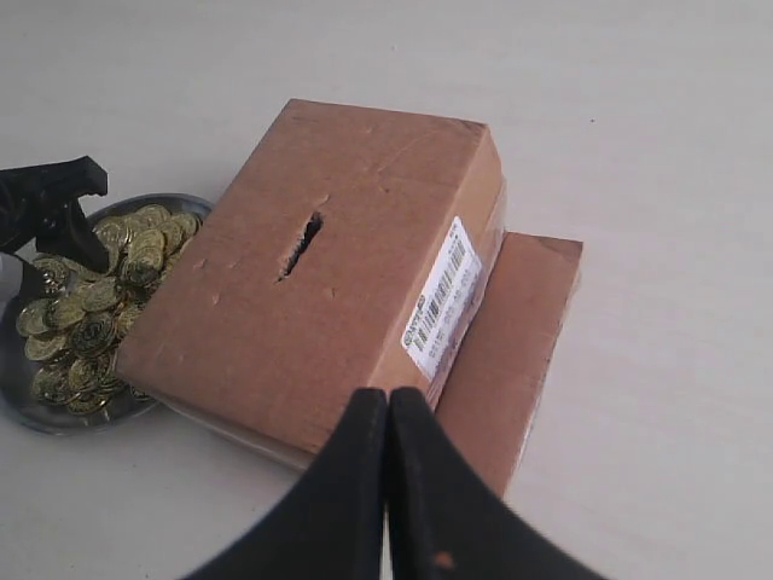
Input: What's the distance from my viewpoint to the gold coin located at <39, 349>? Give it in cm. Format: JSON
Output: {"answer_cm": 44.3}
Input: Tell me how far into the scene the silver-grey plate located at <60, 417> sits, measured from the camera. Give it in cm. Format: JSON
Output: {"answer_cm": 40.5}
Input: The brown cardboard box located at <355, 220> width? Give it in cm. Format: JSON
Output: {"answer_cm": 15.5}
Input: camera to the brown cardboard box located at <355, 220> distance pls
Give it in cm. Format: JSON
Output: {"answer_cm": 30.6}
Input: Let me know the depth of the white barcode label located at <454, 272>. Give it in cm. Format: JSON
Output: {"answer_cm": 30.9}
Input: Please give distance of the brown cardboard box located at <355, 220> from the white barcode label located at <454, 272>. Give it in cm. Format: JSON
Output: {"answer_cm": 5.8}
